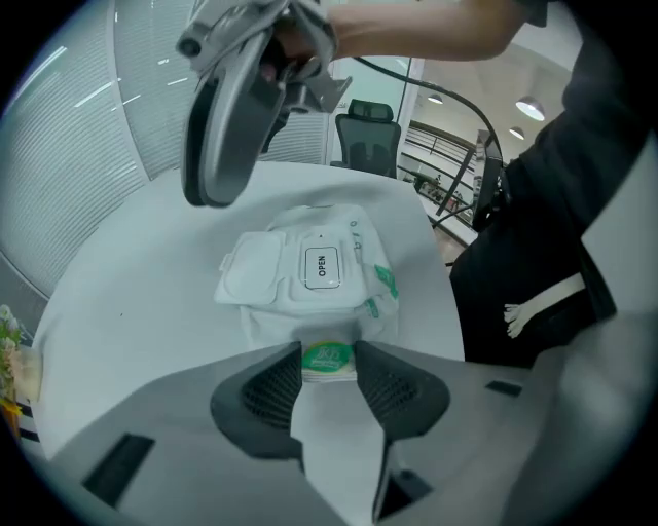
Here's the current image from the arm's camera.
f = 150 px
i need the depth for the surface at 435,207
Depth: 163.3 centimetres.
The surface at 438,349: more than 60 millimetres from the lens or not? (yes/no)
Yes
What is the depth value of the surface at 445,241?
153.6 centimetres.
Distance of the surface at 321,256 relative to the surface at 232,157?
About 9.2 centimetres.
